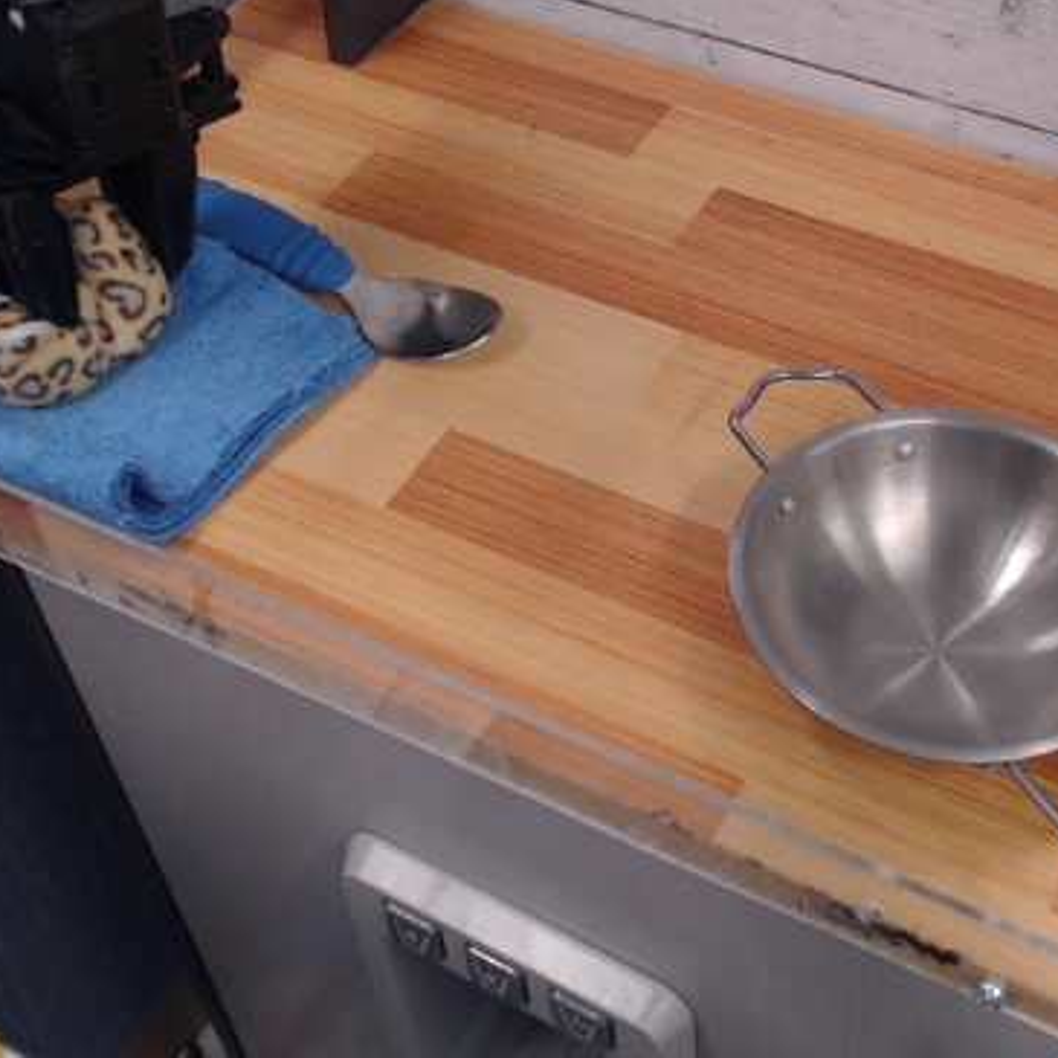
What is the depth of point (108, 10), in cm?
40.4
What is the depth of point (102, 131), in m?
0.42
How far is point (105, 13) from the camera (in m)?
0.40
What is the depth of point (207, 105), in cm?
48.1
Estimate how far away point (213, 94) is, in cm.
48.1
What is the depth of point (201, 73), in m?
0.48
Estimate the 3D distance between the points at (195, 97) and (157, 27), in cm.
6.0
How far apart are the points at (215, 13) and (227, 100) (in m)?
0.03
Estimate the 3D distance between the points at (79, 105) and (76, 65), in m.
0.01
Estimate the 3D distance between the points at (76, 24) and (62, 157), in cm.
3.9
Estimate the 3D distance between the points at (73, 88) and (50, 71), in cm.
0.7
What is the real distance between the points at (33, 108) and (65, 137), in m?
0.01
